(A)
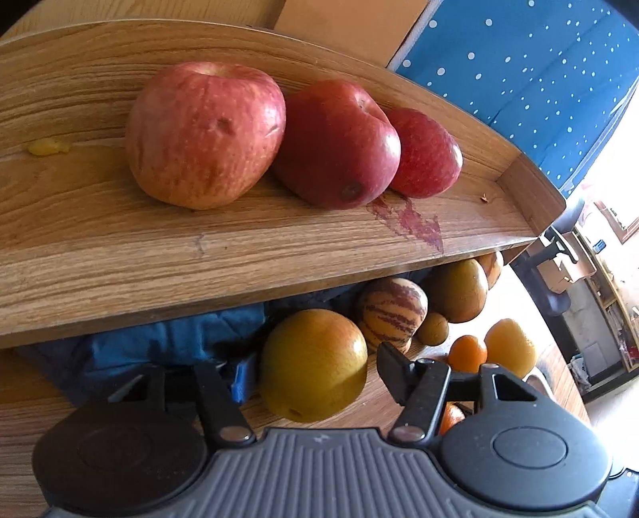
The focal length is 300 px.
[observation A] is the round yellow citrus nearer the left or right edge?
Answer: right
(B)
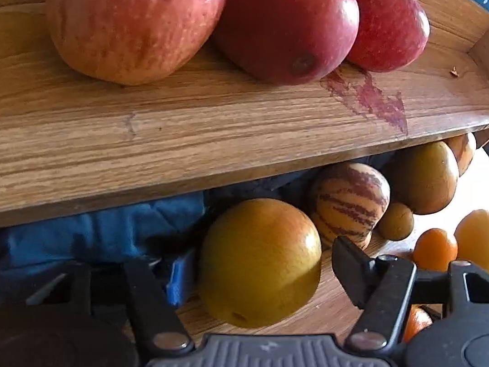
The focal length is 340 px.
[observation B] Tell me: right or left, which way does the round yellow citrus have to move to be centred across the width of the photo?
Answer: left
